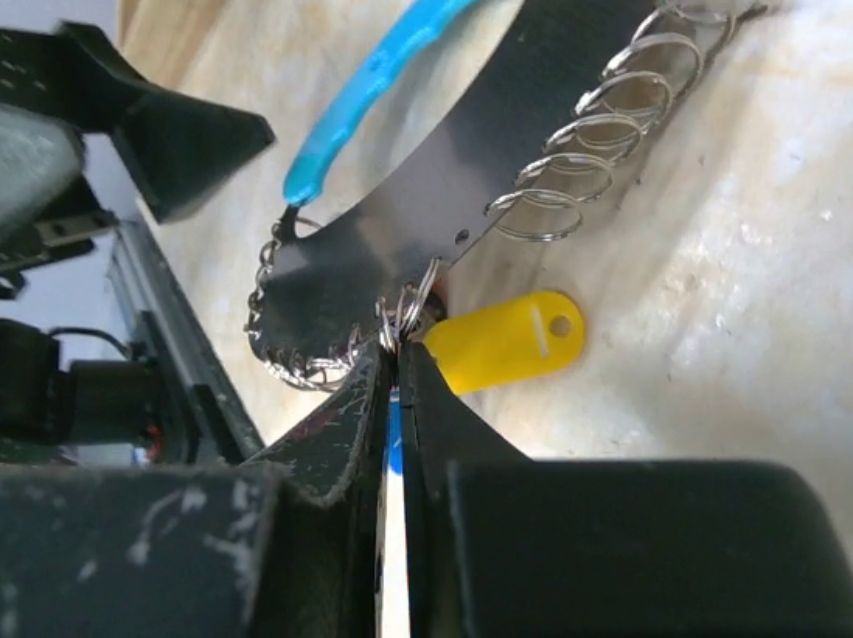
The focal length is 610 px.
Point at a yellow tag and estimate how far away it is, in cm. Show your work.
Position in the image: (529, 336)
Opposite edges: (496, 306), (519, 380)
Span in the image = sqrt((519 - 496)^2 + (380 - 306)^2) = 77 px
True span: about 2.0 cm
Distance = focal length * true span / span in the image = 610 * 2.0 / 77 = 15.8 cm
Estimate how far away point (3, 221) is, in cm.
17.2
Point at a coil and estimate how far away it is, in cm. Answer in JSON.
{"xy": [605, 132], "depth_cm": 15.4}
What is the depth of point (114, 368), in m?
0.442
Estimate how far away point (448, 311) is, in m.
0.205
